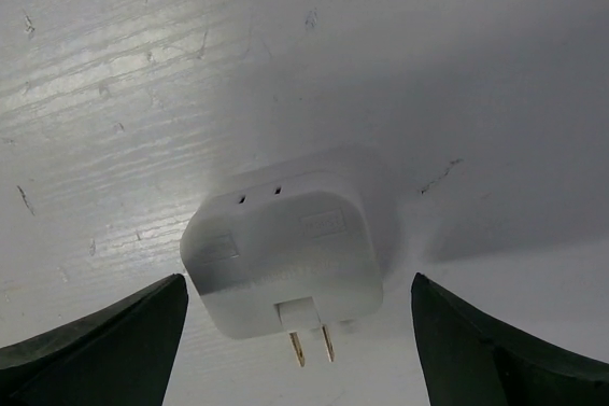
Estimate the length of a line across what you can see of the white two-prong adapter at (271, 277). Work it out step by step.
Actual span ≈ 6.1 cm
Edges: (201, 296), (374, 252)
Apparent span = sqrt((374 - 201)^2 + (296 - 252)^2) = 179 px
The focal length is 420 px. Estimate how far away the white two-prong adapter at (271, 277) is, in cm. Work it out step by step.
Depth = focal length * actual span / apparent span = 420 * 6.1 / 179 = 14.3 cm
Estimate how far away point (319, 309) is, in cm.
14.9
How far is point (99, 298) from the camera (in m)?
0.177
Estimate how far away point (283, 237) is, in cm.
13.5
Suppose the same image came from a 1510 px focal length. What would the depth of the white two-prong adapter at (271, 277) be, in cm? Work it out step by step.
Depth = focal length * actual span / apparent span = 1510 * 6.1 / 179 = 51.5 cm
